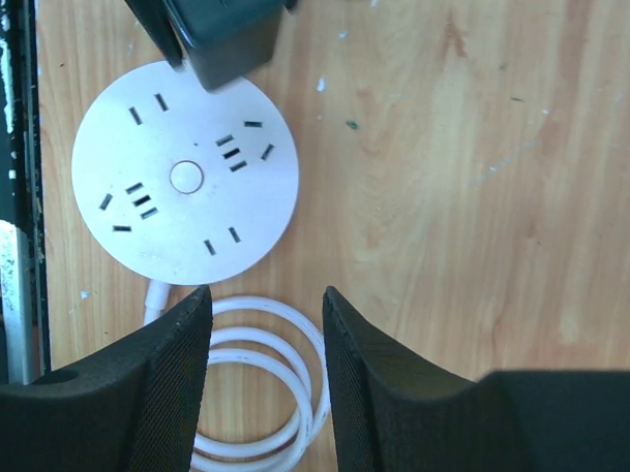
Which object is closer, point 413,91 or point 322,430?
point 413,91

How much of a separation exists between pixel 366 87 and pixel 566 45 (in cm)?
10.6

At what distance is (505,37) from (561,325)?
0.16m

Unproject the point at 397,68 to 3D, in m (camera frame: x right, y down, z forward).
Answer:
(0.041, -0.084, 0.226)

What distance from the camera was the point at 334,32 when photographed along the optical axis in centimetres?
21.9

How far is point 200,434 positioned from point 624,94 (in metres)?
0.30

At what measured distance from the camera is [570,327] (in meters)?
0.27

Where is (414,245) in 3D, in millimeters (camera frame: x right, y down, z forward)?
(53, 5, 246)

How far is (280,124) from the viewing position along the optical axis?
196 millimetres

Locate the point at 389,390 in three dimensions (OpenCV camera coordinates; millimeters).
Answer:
(10, 21, 62)

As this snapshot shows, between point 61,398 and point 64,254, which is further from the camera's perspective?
point 64,254

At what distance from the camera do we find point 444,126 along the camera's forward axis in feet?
0.77

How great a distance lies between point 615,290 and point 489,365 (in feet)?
0.28

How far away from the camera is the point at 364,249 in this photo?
24.2 centimetres

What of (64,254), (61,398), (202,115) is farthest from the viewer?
(64,254)

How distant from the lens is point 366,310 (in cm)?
25.0

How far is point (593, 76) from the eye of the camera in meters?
0.24

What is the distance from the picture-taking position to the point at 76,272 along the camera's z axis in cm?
22.3

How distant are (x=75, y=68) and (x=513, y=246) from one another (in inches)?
9.67

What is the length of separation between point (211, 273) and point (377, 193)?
0.10 meters

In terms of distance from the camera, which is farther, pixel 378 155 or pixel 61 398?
pixel 378 155

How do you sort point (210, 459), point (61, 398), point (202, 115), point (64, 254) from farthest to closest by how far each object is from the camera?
point (210, 459), point (64, 254), point (202, 115), point (61, 398)

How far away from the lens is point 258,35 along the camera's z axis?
0.340 feet
